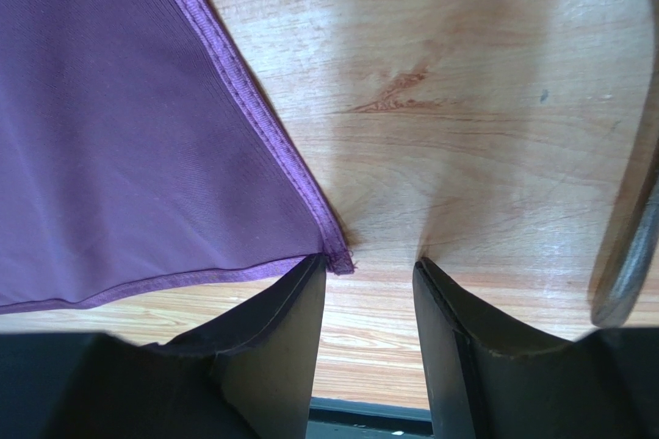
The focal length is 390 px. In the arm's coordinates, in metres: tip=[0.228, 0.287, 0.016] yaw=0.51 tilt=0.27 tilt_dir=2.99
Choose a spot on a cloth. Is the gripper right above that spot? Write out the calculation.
Cloth: pixel (154, 194)
Where the gripper would land: (373, 255)
Offset right in the image ≈ -0.088 m
Offset up in the image ≈ 0.019 m
Image right, in the arm's axes = (cos(yaw), sin(yaw)) = (cos(0.51), sin(0.51)) = (0.873, 0.488)
Image up, in the arm's axes = (-sin(yaw), cos(yaw)) = (-0.488, 0.873)
Move = offset right * image right + offset up * image up = -0.088 * (0.873, 0.488) + 0.019 * (-0.488, 0.873) = (-0.086, -0.026) m
Target = tip + move = (0.228, 0.287) + (-0.086, -0.026) = (0.142, 0.261) m
Length of the move = sqrt((-0.086)^2 + (-0.026)^2) = 0.090 m
Lined up (within 0.02 m)? 0.090 >= 0.02, so no
